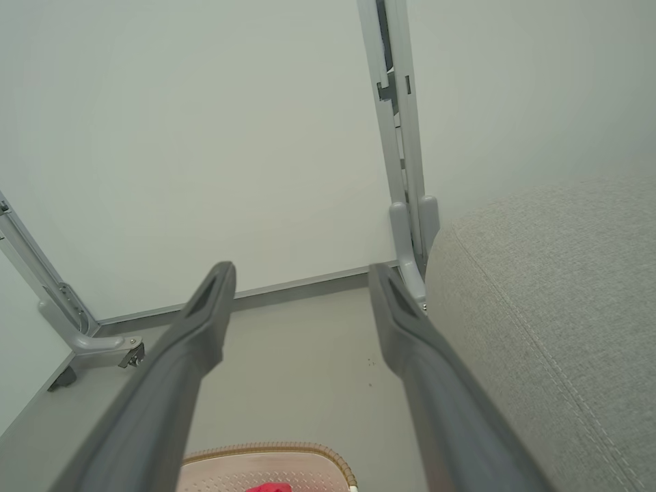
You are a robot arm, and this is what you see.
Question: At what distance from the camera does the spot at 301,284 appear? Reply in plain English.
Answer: That's 90.6 centimetres.

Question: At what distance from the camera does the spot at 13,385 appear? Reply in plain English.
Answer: That's 66.9 centimetres.

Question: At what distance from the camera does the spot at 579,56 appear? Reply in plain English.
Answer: That's 66.2 centimetres.

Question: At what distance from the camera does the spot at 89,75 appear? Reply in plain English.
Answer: That's 63.6 centimetres.

